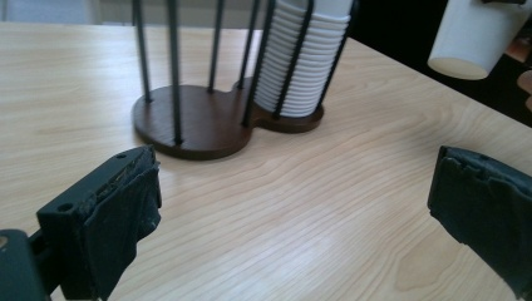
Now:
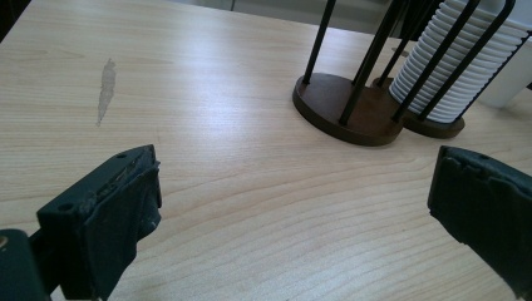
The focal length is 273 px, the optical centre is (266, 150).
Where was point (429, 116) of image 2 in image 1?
[284, 113]
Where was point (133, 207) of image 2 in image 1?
on the gripper
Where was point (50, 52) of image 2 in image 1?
out of view
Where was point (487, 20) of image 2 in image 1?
[300, 16]
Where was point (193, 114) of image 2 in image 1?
out of view
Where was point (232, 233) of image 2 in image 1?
out of view
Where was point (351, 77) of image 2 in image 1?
[218, 81]
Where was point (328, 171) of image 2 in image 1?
hidden
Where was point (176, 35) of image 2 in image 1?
out of view
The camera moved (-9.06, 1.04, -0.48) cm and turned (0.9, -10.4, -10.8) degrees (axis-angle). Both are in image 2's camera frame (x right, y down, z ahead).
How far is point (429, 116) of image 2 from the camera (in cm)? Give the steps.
In image 1: (284, 113)
Lens distortion: small
Without the rotation = (284, 113) rotated by (-0.9, 10.4, 10.8) degrees = (341, 125)
Parallax in x = 341 - 429 = -88 px
Pixels from centre = 341 - 266 = 75 px
Depth = (focal length * move right - pixels from centre * move ahead) / parallax = (273 * (-9.06) - 75 * (-0.48)) / (-88) = (-2473.38 - (-36)) / (-88) = -2437.38 / (-88) = 27.7 cm
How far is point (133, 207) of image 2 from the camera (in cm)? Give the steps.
In image 1: it moves with the camera, so can't triangulate
Estimated depth ≈ 7.1 cm
